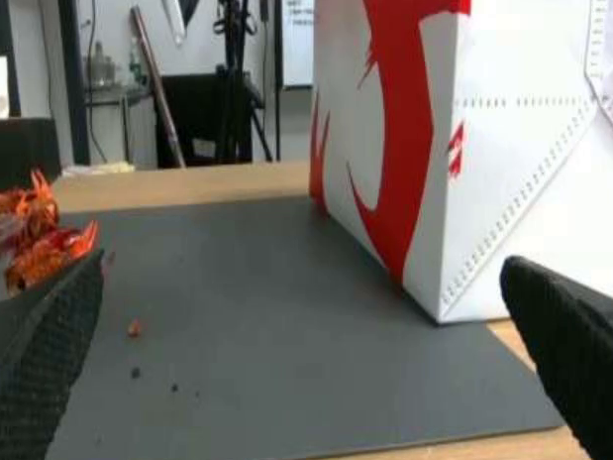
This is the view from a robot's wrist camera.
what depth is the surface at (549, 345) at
4.2 inches.
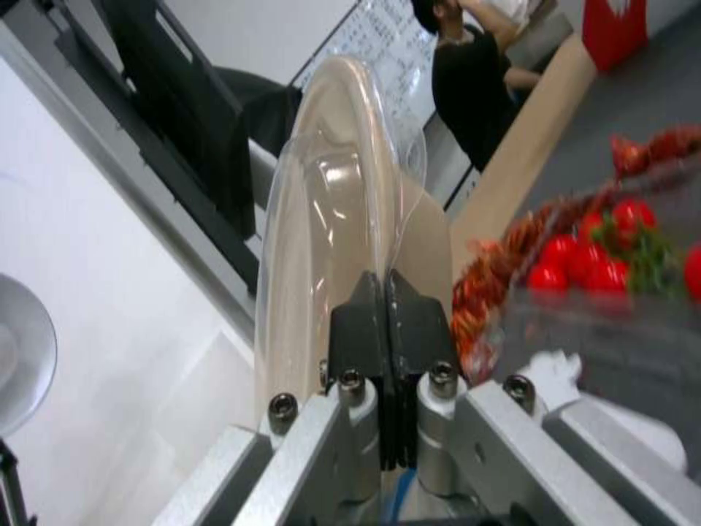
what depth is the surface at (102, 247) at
22.9 inches.
